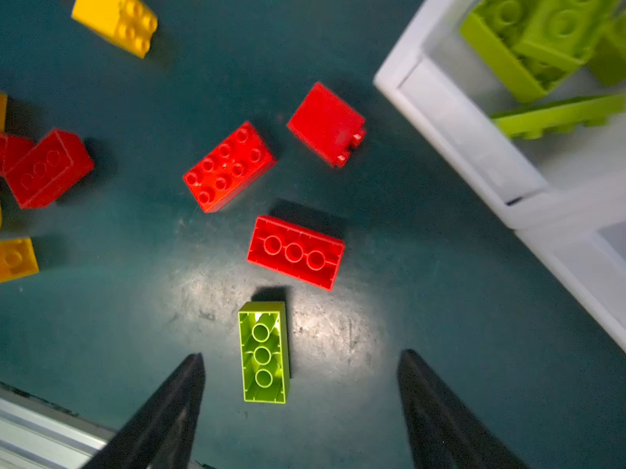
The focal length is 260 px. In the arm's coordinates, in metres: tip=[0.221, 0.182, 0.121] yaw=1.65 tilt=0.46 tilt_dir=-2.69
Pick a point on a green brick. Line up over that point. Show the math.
Green brick: pixel (563, 30)
Going straight down, the gripper lands at: (312, 288)
Gap right in the image ≈ 0.140 m
Gap up in the image ≈ 0.143 m
Image right, in the arm's axes = (cos(yaw), sin(yaw)) = (cos(1.65), sin(1.65)) = (-0.079, 0.997)
Image up, in the arm's axes = (-sin(yaw), cos(yaw)) = (-0.997, -0.079)
Move = gap right * image right + gap up * image up = 0.140 * (-0.079, 0.997) + 0.143 * (-0.997, -0.079) = (-0.154, 0.128) m
Goal = tip + move = (0.221, 0.182) + (-0.154, 0.128) = (0.067, 0.310) m
Distance to move = sqrt((-0.154)^2 + 0.128^2) = 0.200 m
Lined up before moving (within 0.02 m)? 0.200 >= 0.02, so no
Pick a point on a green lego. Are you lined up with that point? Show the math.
Green lego: pixel (263, 337)
Going straight down, the gripper lands at: (312, 288)
Gap right in the image ≈ -0.036 m
Gap up in the image ≈ -0.037 m
Image right, in the arm's axes = (cos(yaw), sin(yaw)) = (cos(1.65), sin(1.65)) = (-0.079, 0.997)
Image up, in the arm's axes = (-sin(yaw), cos(yaw)) = (-0.997, -0.079)
Move = gap right * image right + gap up * image up = -0.036 * (-0.079, 0.997) + (-0.037) * (-0.997, -0.079) = (0.040, -0.033) m
Goal = tip + move = (0.221, 0.182) + (0.040, -0.033) = (0.261, 0.149) m
Distance to move = sqrt(0.040^2 + (-0.033)^2) = 0.052 m
Lined up (within 0.02 m)? 0.052 >= 0.02, so no
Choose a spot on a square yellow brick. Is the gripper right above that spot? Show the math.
Square yellow brick: pixel (2, 261)
Going straight down, the gripper lands at: (312, 288)
Gap right in the image ≈ -0.267 m
Gap up in the image ≈ 0.009 m
Image right, in the arm's axes = (cos(yaw), sin(yaw)) = (cos(1.65), sin(1.65)) = (-0.079, 0.997)
Image up, in the arm's axes = (-sin(yaw), cos(yaw)) = (-0.997, -0.079)
Move = gap right * image right + gap up * image up = -0.267 * (-0.079, 0.997) + 0.009 * (-0.997, -0.079) = (0.012, -0.267) m
Goal = tip + move = (0.221, 0.182) + (0.012, -0.267) = (0.233, -0.085) m
Distance to move = sqrt(0.012^2 + (-0.267)^2) = 0.267 m
Lined up (within 0.02 m)? 0.267 >= 0.02, so no
